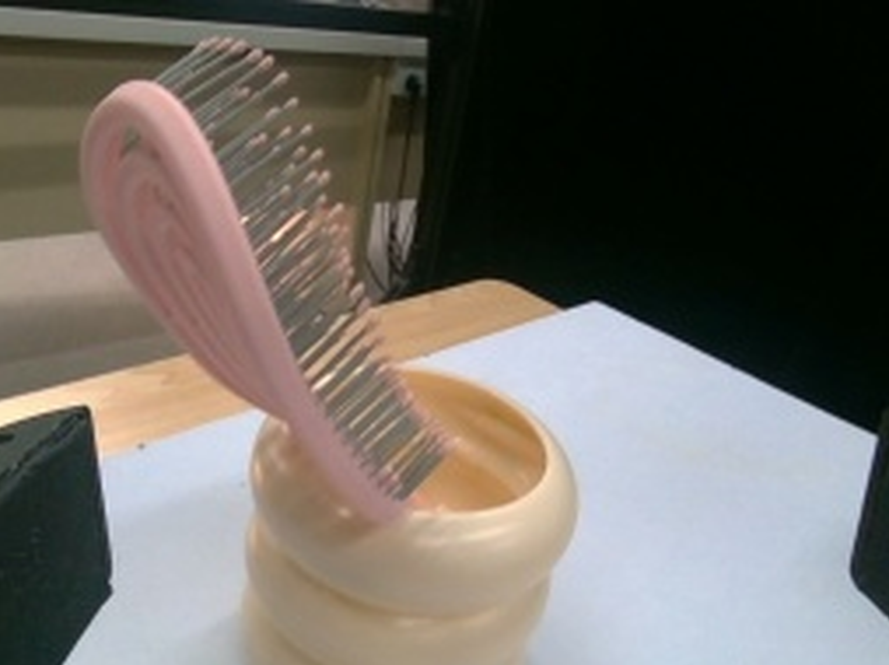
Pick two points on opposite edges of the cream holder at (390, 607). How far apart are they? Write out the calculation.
True span: about 9.4 cm
Edges: (245, 553), (550, 569)
Span in the image = sqrt((550 - 245)^2 + (569 - 553)^2) = 305 px
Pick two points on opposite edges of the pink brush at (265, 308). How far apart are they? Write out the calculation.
True span: about 9.9 cm
Edges: (158, 79), (362, 516)
Span in the image = sqrt((362 - 158)^2 + (516 - 79)^2) = 482 px
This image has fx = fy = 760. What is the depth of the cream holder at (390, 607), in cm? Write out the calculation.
Distance = focal length * true span / span in the image = 760 * 9.4 / 305 = 23.4 cm
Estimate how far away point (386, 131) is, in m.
1.764
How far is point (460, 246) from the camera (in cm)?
149.8
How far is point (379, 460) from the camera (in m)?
0.166
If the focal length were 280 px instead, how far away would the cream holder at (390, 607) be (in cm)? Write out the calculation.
Distance = focal length * true span / span in the image = 280 * 9.4 / 305 = 8.6 cm
